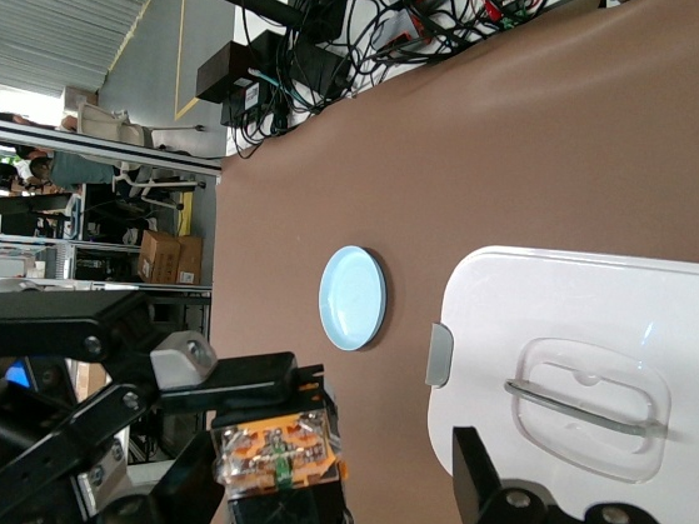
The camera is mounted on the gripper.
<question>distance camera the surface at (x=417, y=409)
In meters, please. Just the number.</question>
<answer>0.731</answer>
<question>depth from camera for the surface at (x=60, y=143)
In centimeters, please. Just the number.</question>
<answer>130.1</answer>
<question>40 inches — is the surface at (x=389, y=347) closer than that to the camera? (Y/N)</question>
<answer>Y</answer>
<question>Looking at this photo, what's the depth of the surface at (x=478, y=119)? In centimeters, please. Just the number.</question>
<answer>67.3</answer>
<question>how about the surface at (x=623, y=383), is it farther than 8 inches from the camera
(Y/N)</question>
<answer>Y</answer>
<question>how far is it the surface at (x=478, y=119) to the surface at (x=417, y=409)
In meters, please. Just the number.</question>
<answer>0.436</answer>
